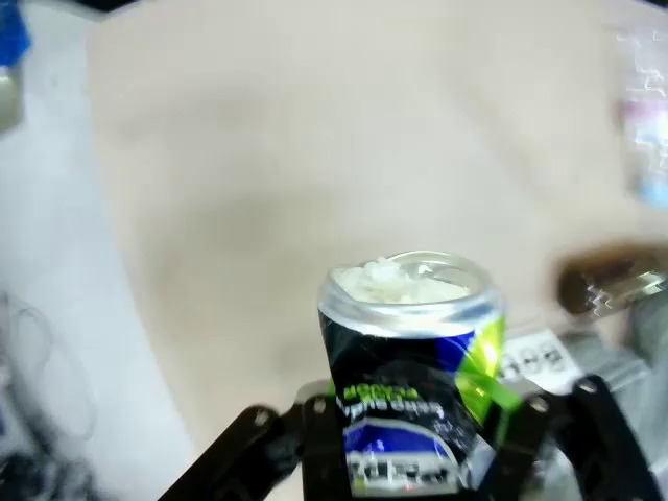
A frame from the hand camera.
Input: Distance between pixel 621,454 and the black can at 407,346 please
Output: About 68 mm
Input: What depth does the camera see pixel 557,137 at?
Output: About 266 mm
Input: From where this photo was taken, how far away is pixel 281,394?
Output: About 299 mm
